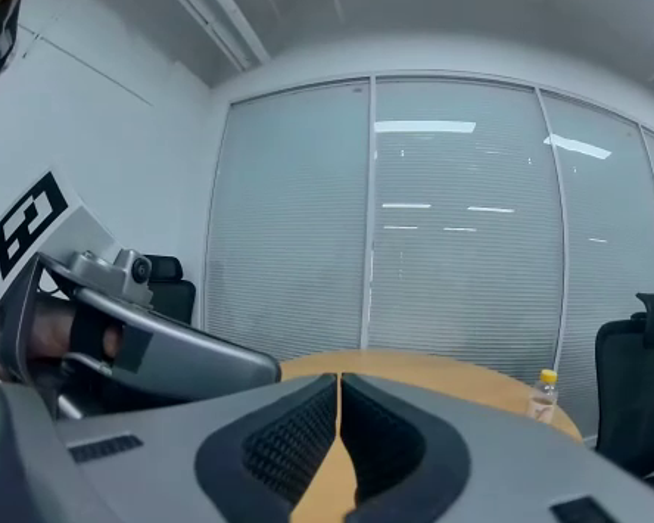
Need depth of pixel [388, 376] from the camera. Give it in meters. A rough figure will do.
0.76 metres
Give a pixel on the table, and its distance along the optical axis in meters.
[452, 374], 0.74 metres
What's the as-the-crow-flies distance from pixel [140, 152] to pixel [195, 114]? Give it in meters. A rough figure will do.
0.62 metres
